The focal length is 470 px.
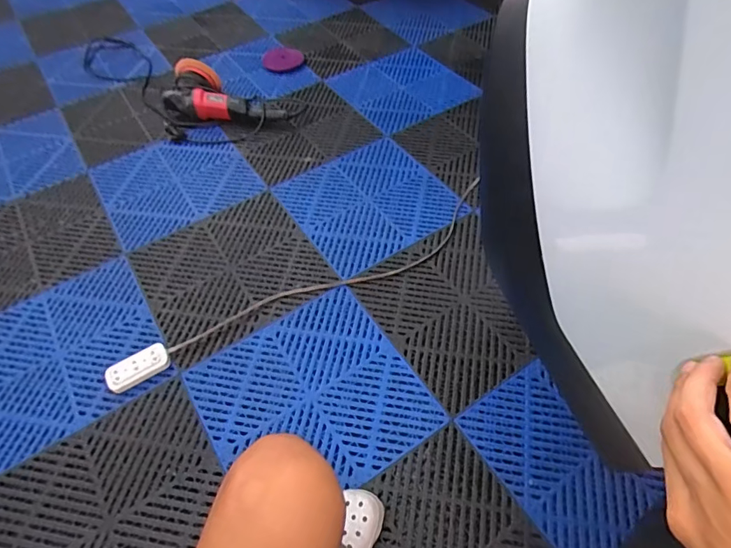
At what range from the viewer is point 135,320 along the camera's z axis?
108.1cm

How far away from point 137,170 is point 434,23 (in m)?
1.206

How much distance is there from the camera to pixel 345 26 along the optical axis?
1795mm

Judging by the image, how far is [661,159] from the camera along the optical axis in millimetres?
451

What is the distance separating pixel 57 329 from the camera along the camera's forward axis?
3.594ft

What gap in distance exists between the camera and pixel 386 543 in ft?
2.598

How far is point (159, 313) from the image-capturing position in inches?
42.69

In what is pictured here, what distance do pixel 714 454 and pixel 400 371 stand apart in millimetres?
743

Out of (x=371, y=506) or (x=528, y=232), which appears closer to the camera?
(x=528, y=232)

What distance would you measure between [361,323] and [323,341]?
0.091 meters

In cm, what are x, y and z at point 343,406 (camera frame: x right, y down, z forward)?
(-4.1, 26.2, 93.7)

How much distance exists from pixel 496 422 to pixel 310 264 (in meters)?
0.555

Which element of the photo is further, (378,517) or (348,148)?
(348,148)

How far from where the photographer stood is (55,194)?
132.7 centimetres

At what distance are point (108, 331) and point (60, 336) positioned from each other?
0.368 ft

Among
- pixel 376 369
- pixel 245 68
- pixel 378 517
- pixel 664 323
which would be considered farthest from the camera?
pixel 245 68

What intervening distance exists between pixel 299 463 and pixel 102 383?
81.8 cm

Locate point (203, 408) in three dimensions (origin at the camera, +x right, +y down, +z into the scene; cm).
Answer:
(-31.8, 26.6, 95.2)

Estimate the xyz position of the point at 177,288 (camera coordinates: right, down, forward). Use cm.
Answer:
(-43.5, 3.5, 112.3)

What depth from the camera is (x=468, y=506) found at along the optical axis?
31.98 inches

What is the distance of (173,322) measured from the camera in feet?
3.521

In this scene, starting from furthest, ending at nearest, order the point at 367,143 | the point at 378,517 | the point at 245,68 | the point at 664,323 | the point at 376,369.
the point at 245,68 → the point at 367,143 → the point at 376,369 → the point at 378,517 → the point at 664,323

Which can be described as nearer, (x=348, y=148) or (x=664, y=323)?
(x=664, y=323)
